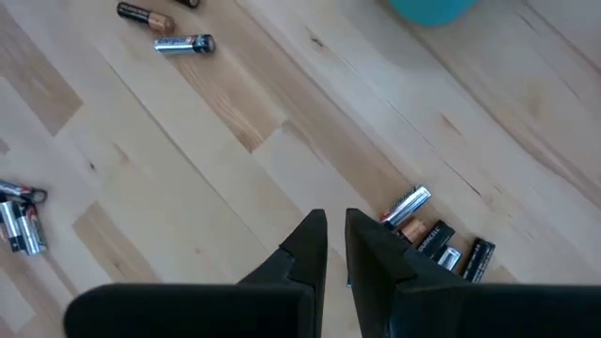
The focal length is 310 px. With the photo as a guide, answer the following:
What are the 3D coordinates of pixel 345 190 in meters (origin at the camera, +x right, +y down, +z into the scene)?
(0.032, 0.014, 0.243)

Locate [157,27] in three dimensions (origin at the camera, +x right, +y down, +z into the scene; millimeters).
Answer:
(-126, -124, 260)

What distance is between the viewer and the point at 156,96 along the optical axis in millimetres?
271

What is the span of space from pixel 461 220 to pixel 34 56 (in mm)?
411

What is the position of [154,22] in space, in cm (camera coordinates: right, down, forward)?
(-12.7, -12.8, 25.8)

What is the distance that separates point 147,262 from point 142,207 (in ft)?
0.164

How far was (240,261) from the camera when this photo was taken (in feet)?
0.847

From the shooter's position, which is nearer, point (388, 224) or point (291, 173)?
point (388, 224)

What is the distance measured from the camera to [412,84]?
23.4cm

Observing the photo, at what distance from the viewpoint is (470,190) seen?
22.8cm

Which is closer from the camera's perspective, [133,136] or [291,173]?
[291,173]

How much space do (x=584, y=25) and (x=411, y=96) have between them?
0.124 meters

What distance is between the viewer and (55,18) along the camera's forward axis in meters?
0.288

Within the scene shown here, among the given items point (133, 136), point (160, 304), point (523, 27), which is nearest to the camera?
point (160, 304)

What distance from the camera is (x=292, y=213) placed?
0.251 metres

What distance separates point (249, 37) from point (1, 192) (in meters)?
0.273

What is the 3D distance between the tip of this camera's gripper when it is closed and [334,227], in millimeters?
139

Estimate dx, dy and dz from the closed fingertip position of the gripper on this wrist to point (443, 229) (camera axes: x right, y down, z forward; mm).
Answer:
(90, 23, 110)

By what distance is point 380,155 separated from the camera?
23.9 centimetres

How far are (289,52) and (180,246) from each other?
0.624ft

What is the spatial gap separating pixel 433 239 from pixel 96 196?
0.964 ft

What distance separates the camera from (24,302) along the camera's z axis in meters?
0.297

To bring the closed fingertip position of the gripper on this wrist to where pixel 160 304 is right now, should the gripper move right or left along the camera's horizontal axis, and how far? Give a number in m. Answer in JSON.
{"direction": "left", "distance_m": 0.028}

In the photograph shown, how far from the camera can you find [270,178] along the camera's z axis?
254mm

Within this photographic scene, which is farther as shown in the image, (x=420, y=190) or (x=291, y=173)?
(x=291, y=173)

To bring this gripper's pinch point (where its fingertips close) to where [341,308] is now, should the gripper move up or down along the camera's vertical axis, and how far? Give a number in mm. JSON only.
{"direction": "down", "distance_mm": 90}

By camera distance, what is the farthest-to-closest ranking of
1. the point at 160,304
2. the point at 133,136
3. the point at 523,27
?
the point at 133,136 → the point at 523,27 → the point at 160,304
